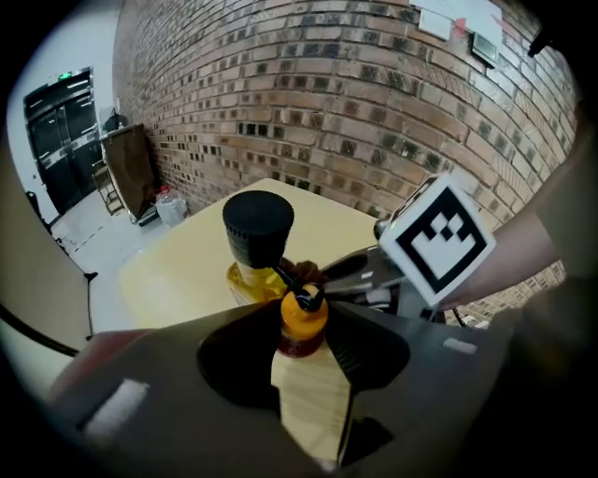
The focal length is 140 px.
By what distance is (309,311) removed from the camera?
0.080 meters

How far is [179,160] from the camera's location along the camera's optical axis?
795 mm

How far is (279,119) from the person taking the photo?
0.415 meters

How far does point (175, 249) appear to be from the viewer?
25.3cm

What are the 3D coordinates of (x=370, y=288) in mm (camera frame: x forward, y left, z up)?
(105, -57, -45)

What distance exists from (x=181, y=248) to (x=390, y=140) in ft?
2.015

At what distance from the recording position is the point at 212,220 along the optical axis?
340mm

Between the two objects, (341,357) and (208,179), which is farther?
(208,179)

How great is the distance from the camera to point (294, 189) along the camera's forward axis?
0.534 meters

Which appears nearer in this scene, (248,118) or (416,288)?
(416,288)

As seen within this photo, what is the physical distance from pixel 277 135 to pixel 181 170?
954 millimetres

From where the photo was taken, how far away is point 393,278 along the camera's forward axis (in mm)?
89

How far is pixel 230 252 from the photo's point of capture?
0.915 feet

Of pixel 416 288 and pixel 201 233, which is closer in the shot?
pixel 416 288

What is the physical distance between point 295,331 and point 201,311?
200mm

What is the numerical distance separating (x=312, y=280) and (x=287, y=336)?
8.4cm

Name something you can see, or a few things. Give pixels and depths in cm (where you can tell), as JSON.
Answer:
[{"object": "small bottle", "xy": [305, 329], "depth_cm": 8.0}, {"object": "light wooden table", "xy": [187, 271], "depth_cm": 22.7}, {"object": "yellow bottle", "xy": [254, 271]}, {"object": "black cap", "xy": [259, 224]}]

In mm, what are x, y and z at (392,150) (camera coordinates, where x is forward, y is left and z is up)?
(338, -274, 250)
